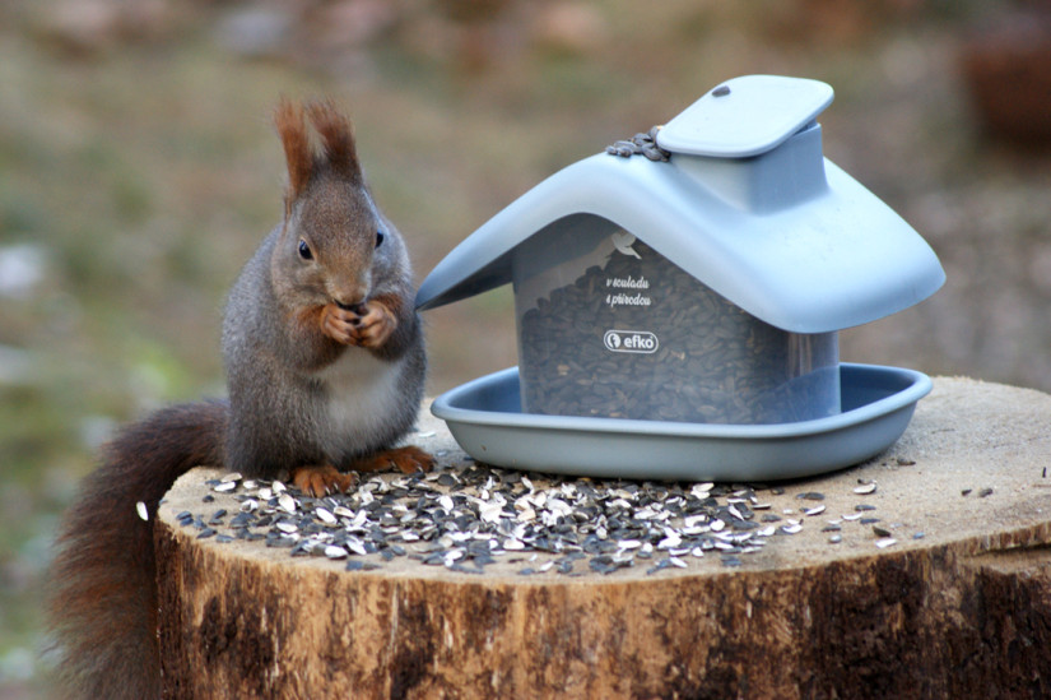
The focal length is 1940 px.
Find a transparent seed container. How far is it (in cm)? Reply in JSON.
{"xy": [652, 339], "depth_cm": 84.2}
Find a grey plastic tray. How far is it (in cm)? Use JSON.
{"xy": [683, 444], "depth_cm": 81.4}
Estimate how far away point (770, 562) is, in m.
0.73
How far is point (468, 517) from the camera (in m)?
0.81
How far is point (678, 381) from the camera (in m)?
0.84
